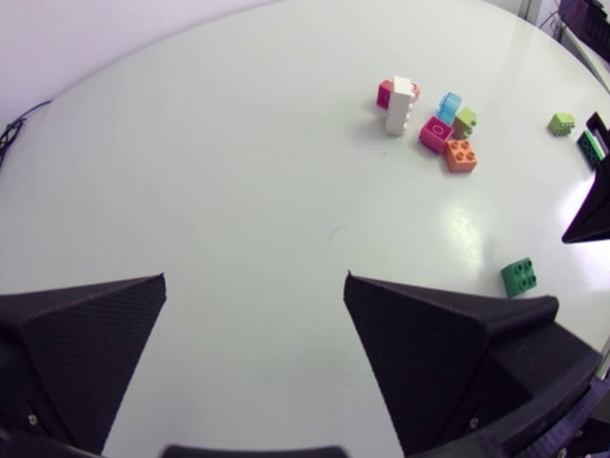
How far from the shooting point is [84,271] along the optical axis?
0.846 ft

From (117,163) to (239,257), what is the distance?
0.230 meters

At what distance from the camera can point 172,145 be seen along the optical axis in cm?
32.9

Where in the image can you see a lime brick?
(562, 124)

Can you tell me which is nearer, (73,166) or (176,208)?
(176,208)

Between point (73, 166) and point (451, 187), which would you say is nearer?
point (451, 187)

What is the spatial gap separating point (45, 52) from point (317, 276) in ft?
2.284

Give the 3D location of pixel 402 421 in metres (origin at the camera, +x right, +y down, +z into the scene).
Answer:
(0.035, 0.062, 0.075)

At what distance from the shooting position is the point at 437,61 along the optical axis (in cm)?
39.0

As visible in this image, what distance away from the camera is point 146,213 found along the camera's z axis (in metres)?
0.288

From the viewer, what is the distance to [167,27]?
0.463 metres

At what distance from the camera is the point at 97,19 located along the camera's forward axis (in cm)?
35.8

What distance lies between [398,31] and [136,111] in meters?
0.493

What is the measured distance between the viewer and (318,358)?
0.225m

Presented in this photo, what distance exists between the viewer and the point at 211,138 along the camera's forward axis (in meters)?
0.330

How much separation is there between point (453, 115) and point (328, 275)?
0.249 m

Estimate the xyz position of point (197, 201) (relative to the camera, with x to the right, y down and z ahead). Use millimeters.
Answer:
(-114, -29, 292)

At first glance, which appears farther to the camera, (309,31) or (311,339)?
(309,31)

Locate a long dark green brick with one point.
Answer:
[590,145]
